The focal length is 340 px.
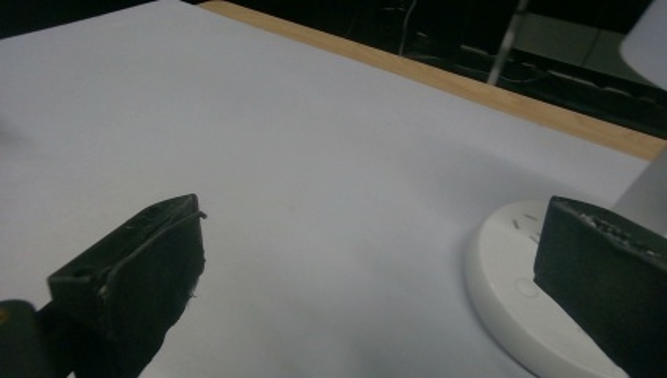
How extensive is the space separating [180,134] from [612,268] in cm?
31.4

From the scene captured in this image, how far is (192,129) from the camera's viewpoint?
1.026 ft

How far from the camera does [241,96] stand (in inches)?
14.05

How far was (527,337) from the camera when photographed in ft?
0.551

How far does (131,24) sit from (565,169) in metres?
0.558

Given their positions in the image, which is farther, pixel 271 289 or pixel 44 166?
pixel 44 166

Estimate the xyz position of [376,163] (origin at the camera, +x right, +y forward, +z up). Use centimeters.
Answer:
(3.9, 29.6, 2.3)

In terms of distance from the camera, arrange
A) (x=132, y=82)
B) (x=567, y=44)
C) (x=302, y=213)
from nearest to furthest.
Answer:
(x=302, y=213)
(x=132, y=82)
(x=567, y=44)

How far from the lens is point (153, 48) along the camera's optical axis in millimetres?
424

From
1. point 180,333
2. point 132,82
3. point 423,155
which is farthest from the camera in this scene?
point 132,82

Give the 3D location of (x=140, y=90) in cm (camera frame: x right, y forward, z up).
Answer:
(-19.9, 35.4, 10.4)

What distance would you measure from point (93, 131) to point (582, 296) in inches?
14.15

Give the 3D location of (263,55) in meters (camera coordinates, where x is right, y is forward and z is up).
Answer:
(-0.086, 0.426, 0.167)

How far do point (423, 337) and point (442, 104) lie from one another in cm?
26.1

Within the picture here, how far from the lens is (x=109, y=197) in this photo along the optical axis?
0.249 meters

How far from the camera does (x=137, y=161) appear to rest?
0.278m

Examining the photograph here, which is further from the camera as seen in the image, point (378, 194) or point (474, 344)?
point (378, 194)

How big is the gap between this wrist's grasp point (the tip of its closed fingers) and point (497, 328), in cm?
12.3

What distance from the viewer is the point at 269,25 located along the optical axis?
0.515 meters

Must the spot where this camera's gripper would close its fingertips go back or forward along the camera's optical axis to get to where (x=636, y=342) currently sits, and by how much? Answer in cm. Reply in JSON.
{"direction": "back", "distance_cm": 4.6}

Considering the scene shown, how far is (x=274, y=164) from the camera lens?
11.28 inches

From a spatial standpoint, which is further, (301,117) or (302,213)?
(301,117)

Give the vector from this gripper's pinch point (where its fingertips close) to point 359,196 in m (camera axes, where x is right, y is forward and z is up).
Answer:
(0.012, 0.154, 0.003)

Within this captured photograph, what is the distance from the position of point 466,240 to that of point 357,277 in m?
0.086

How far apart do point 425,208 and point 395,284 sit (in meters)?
0.072

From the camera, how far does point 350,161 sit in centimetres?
29.5

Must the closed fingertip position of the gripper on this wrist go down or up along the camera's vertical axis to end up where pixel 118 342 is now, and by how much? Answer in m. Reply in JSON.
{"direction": "down", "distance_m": 0.017}
